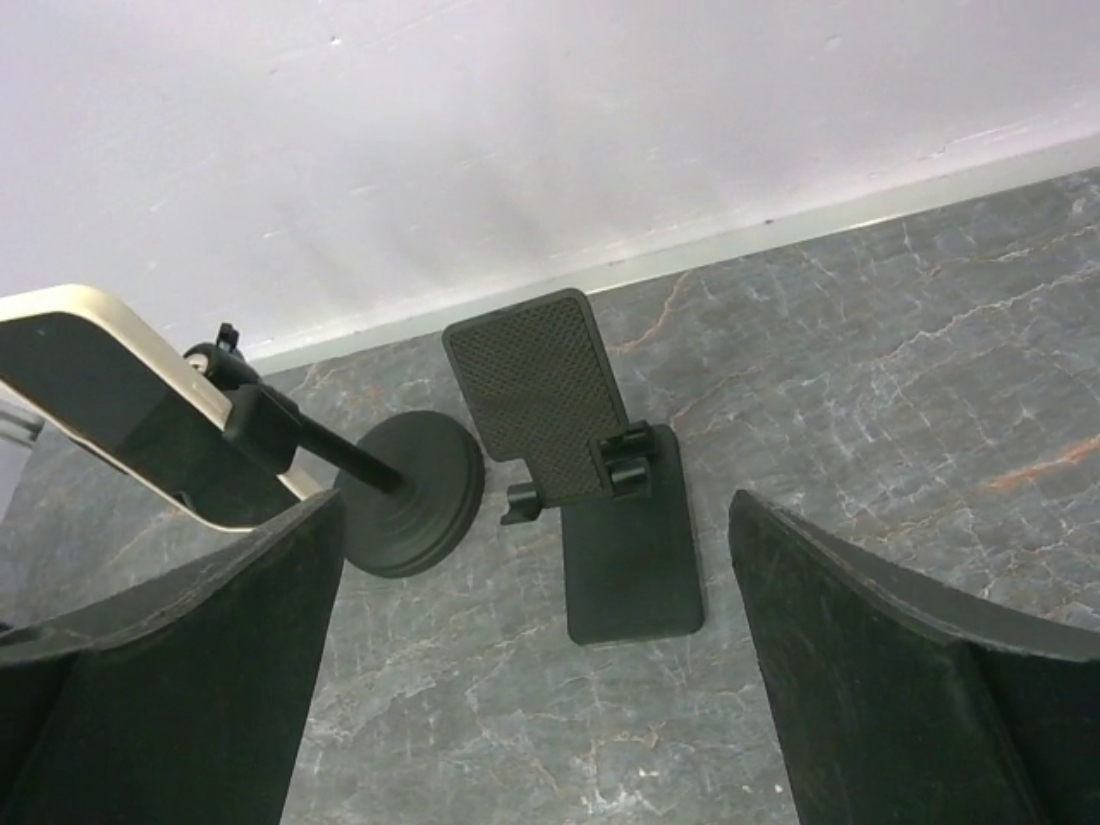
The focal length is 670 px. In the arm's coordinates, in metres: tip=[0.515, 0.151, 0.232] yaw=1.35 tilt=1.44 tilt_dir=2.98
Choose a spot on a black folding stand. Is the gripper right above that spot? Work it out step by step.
Black folding stand: pixel (528, 361)
Going straight down, the gripper lands at: (732, 677)
Error right in the picture ≈ -0.044 m
Error up in the picture ≈ 0.110 m
Picture right, in the arm's axes = (cos(yaw), sin(yaw)) = (cos(1.35), sin(1.35)) = (0.219, 0.976)
Picture up, in the arm's axes = (-sin(yaw), cos(yaw)) = (-0.976, 0.219)
Move = error right × picture right + error up × picture up = -0.044 × (0.219, 0.976) + 0.110 × (-0.976, 0.219) = (-0.117, -0.019) m
New position = tip + move = (0.515, 0.151) + (-0.117, -0.019) = (0.398, 0.132) m
Distance to move = √((-0.117)² + (-0.019)²) = 0.119 m
Lined up (within 0.02 m)? 0.119 ≥ 0.02, so no
